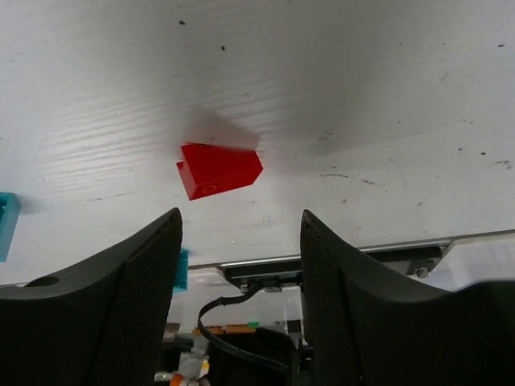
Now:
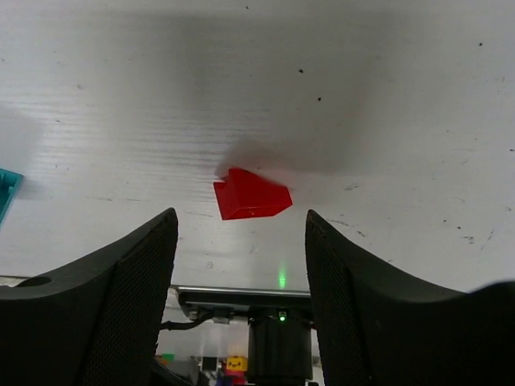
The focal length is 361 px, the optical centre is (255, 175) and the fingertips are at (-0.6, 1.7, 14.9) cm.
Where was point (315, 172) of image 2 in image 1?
[281, 130]
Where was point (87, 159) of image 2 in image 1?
[62, 165]
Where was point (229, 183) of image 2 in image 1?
[185, 162]
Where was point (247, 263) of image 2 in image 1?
[270, 232]
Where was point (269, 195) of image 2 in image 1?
[234, 164]
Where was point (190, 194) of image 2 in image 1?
[163, 179]
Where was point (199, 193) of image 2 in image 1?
[169, 177]
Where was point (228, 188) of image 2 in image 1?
[185, 167]
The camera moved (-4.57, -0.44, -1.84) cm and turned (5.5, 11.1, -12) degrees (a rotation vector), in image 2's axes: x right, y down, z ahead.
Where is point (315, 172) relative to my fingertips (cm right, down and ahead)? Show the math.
In image 1: (281, 130)
Lens distortion: small
Without the rotation = (281, 130) rotated by (-5.5, -11.1, 12) degrees = (216, 164)
Parallax in x = 216 − 315 = -99 px
Pixels from centre = 216 − 255 = -39 px
Depth = (focal length × move right − pixels from centre × move ahead) / parallax = (361 × (-4.57) − (-39) × (-1.84)) / (-99) = (-1649.77 − 71.76) / (-99) = -1721.53 / (-99) = 17.4 cm
Right of the camera = (x − centre x) × depth / focal length = (315 − 255) × 17.4 / 361 = 2.9 cm
Down from the camera = (y − centre y) × depth / focal length = (172 − 175) × 17.4 / 361 = -0.1 cm
Offset = (right, down, depth) − fingertips = (2.9, -0.1, 17.4) − (-0.6, 1.7, 14.9) = (3.5, -1.8, 2.5) cm
Between the fingers? no
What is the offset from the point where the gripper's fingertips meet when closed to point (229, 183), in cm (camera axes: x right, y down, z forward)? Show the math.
In image 1: (185, 162)
Lens distortion: small
Without the rotation = (185, 162) rotated by (-5.5, -11.1, 12) degrees = (110, 174)
Parallax in x = 110 − 229 = -119 px
Pixels from centre = 110 − 255 = -145 px
Depth = (focal length × move right − pixels from centre × move ahead) / parallax = (361 × (-4.57) − (-145) × (-1.84)) / (-119) = (-1649.77 − 266.8) / (-119) = -1916.57 / (-119) = 16.1 cm
Right of the camera = (x − centre x) × depth / focal length = (229 − 255) × 16.1 / 361 = -1.2 cm
Down from the camera = (y − centre y) × depth / focal length = (183 − 175) × 16.1 / 361 = 0.4 cm
Offset = (right, down, depth) − fingertips = (-1.2, 0.4, 16.1) − (-0.6, 1.7, 14.9) = (-0.6, -1.3, 1.2) cm
Between the fingers? no
